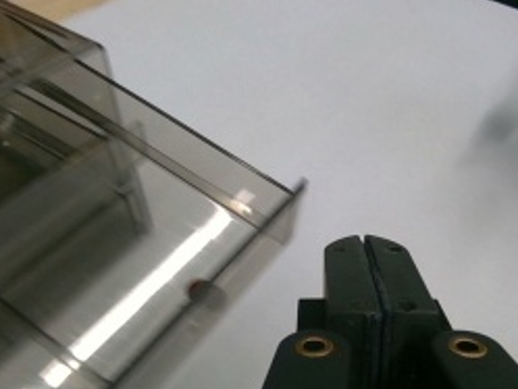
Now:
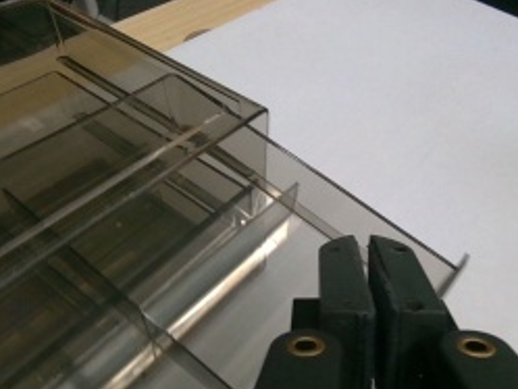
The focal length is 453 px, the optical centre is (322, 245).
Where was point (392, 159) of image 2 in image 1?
[295, 117]
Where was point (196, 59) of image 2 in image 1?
[93, 27]
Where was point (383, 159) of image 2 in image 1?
[286, 117]
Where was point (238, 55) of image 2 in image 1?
[138, 21]
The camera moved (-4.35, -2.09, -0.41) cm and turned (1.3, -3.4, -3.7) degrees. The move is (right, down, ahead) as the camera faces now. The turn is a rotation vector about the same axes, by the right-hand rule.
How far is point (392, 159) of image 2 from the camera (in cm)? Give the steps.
In image 1: (295, 117)
Lens distortion: small
Corrected for the turn = (295, 117) rotated by (-1.3, 3.4, 3.7) degrees = (330, 128)
Parallax in x = 330 - 392 = -62 px
Pixels from centre = 330 - 322 = 8 px
Depth = (focal length * move right - pixels from centre * move ahead) / parallax = (453 * (-4.35) - 8 * (-0.41)) / (-62) = (-1970.55 - (-3.28)) / (-62) = -1967.27 / (-62) = 31.7 cm
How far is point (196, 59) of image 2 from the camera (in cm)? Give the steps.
In image 1: (93, 27)
Lens distortion: small
Corrected for the turn = (93, 27) rotated by (-1.3, 3.4, 3.7) degrees = (142, 32)
Parallax in x = 142 - 196 = -54 px
Pixels from centre = 142 - 322 = -180 px
Depth = (focal length * move right - pixels from centre * move ahead) / parallax = (453 * (-4.35) - (-180) * (-0.41)) / (-54) = (-1970.55 - 73.8) / (-54) = -2044.35 / (-54) = 37.9 cm
